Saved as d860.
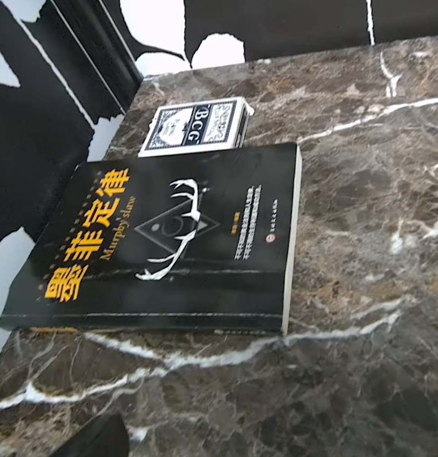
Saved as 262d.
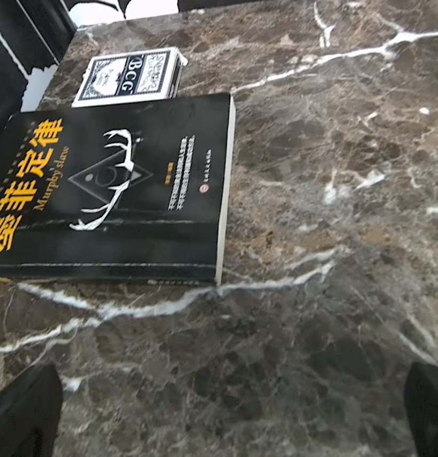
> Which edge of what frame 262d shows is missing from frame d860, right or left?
right
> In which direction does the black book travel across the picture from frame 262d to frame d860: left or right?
right
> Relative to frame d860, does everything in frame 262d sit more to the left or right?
left
